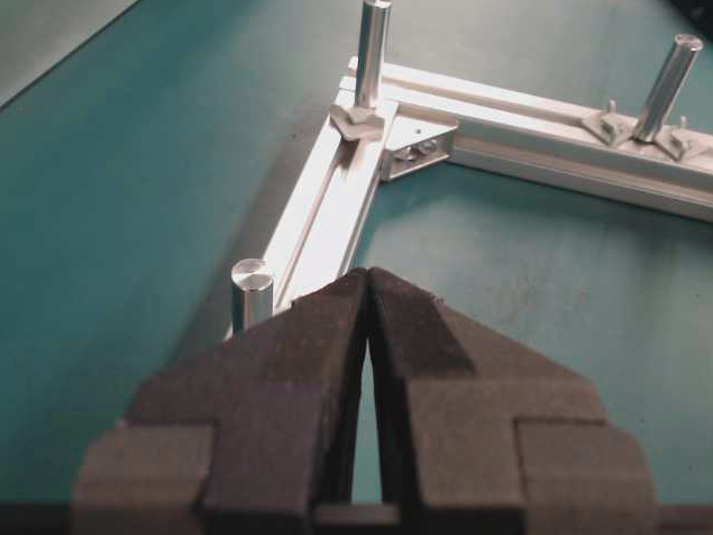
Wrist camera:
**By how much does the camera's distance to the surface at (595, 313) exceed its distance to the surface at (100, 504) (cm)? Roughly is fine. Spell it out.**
Twenty-one centimetres

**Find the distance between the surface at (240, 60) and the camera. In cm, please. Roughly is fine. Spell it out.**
Thirty-nine centimetres

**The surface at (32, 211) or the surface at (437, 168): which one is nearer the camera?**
The surface at (32, 211)

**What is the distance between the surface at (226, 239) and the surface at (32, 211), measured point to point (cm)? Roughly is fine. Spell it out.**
Eight centimetres

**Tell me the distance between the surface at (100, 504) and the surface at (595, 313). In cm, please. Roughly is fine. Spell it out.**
Twenty-five centimetres

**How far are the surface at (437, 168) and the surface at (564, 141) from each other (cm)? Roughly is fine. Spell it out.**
Six centimetres

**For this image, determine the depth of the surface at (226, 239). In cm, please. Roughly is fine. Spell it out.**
Thirty centimetres

